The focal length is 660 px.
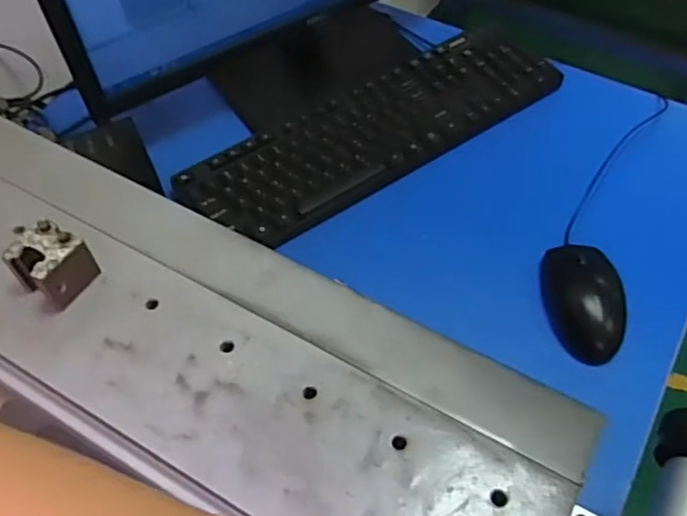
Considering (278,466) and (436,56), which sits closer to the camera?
(278,466)

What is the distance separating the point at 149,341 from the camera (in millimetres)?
339

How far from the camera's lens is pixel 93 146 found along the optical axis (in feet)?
2.085

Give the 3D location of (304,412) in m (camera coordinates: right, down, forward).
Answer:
(-0.019, 0.074, 0.316)

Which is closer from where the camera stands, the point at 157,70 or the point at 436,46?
the point at 157,70

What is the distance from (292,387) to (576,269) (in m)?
0.334

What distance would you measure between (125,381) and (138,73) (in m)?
0.379

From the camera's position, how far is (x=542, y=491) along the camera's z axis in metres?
0.291

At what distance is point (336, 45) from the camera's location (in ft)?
2.380

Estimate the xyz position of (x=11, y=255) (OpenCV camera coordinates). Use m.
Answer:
(-0.169, -0.001, 0.335)

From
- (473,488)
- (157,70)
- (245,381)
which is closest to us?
(473,488)

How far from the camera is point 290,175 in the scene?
2.099 ft

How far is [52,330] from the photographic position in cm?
34.3

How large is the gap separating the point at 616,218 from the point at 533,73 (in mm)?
177

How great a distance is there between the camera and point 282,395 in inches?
12.66

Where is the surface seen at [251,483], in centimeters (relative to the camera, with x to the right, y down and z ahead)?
(-4.1, 10.2, 29.8)

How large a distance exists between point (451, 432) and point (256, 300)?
0.122 meters

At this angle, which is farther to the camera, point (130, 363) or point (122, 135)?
point (122, 135)

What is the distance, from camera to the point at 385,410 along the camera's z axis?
1.039 ft

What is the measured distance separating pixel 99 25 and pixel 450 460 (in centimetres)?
46.7

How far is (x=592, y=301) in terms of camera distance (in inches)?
21.68

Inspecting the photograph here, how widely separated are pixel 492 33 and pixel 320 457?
1.951 feet

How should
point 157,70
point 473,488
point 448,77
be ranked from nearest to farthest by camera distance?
point 473,488 → point 157,70 → point 448,77
